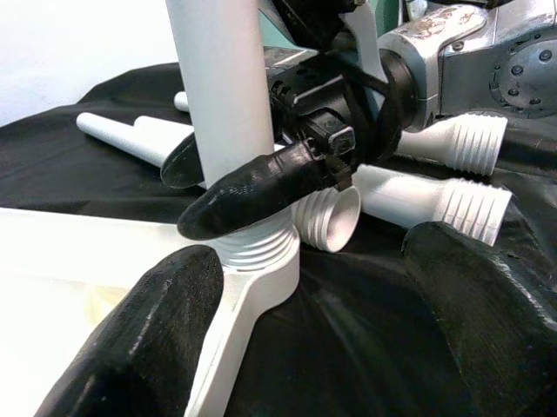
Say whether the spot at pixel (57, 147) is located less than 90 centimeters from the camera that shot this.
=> Yes
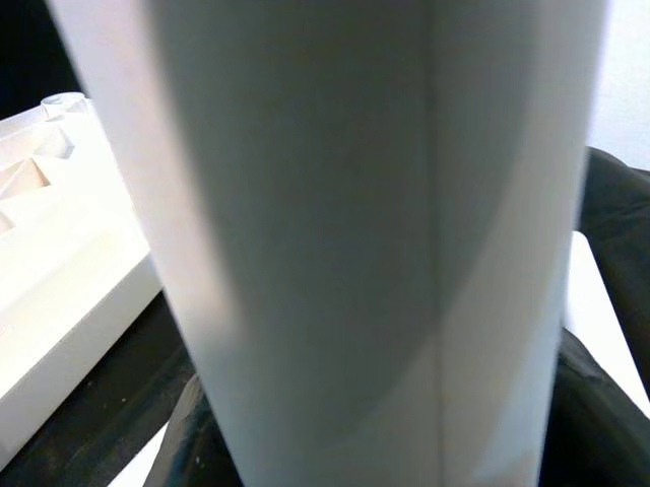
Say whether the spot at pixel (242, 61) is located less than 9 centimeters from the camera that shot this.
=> Yes
